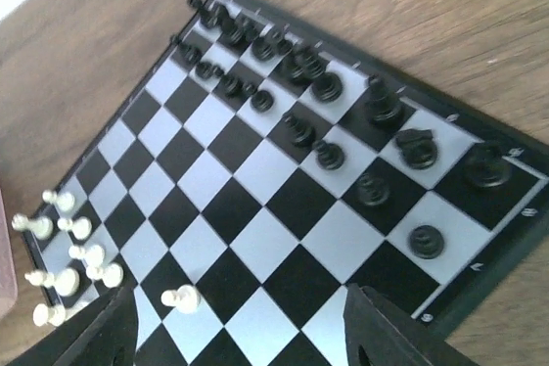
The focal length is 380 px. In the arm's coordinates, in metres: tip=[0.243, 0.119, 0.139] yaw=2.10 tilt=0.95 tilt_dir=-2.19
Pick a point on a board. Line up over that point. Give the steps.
Board: at (198, 193)
Going straight down, the gripper lands at: (354, 321)
Gap right in the image ~ -0.093 m
Gap up in the image ~ 0.081 m
Image right, in the arm's axes = (cos(yaw), sin(yaw)) = (cos(2.10), sin(2.10)) = (-0.505, 0.863)
Image up, in the arm's axes = (-sin(yaw), cos(yaw)) = (-0.863, -0.505)
Move = gap right * image right + gap up * image up = -0.093 * (-0.505, 0.863) + 0.081 * (-0.863, -0.505) = (-0.023, -0.121) m
Target = tip + move = (0.243, 0.119) + (-0.023, -0.121) = (0.220, -0.002) m
Length of the move = sqrt((-0.023)**2 + (-0.121)**2) = 0.123 m
Lined up before the move (within 0.02 m)? 0.123 >= 0.02, so no
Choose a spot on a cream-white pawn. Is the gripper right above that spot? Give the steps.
Cream-white pawn: at (41, 226)
Going straight down, the gripper lands at: (354, 321)
Gap right in the image ~ -0.244 m
Gap up in the image ~ 0.074 m
Image right, in the arm's axes = (cos(yaw), sin(yaw)) = (cos(2.10), sin(2.10)) = (-0.505, 0.863)
Image up, in the arm's axes = (-sin(yaw), cos(yaw)) = (-0.863, -0.505)
Move = gap right * image right + gap up * image up = -0.244 * (-0.505, 0.863) + 0.074 * (-0.863, -0.505) = (0.059, -0.248) m
Target = tip + move = (0.243, 0.119) + (0.059, -0.248) = (0.302, -0.129) m
Length of the move = sqrt(0.059**2 + (-0.248)**2) = 0.255 m
Lined up (within 0.02 m)? 0.255 >= 0.02, so no
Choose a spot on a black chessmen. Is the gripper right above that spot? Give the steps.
Black chessmen: at (426, 241)
Going straight down, the gripper lands at: (354, 321)
Gap right in the image ~ 0.038 m
Gap up in the image ~ 0.033 m
Image right, in the arm's axes = (cos(yaw), sin(yaw)) = (cos(2.10), sin(2.10)) = (-0.505, 0.863)
Image up, in the arm's axes = (-sin(yaw), cos(yaw)) = (-0.863, -0.505)
Move = gap right * image right + gap up * image up = 0.038 * (-0.505, 0.863) + 0.033 * (-0.863, -0.505) = (-0.048, 0.016) m
Target = tip + move = (0.243, 0.119) + (-0.048, 0.016) = (0.195, 0.135) m
Length of the move = sqrt((-0.048)**2 + 0.016**2) = 0.051 m
Lined up (within 0.02 m)? 0.051 >= 0.02, so no
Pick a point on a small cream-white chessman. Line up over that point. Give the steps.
Small cream-white chessman: at (63, 200)
Going straight down, the gripper lands at: (354, 321)
Gap right in the image ~ -0.220 m
Gap up in the image ~ 0.093 m
Image right, in the arm's axes = (cos(yaw), sin(yaw)) = (cos(2.10), sin(2.10)) = (-0.505, 0.863)
Image up, in the arm's axes = (-sin(yaw), cos(yaw)) = (-0.863, -0.505)
Move = gap right * image right + gap up * image up = -0.220 * (-0.505, 0.863) + 0.093 * (-0.863, -0.505) = (0.031, -0.237) m
Target = tip + move = (0.243, 0.119) + (0.031, -0.237) = (0.274, -0.118) m
Length of the move = sqrt(0.031**2 + (-0.237)**2) = 0.239 m
Lined up before the move (within 0.02 m)? 0.239 >= 0.02, so no
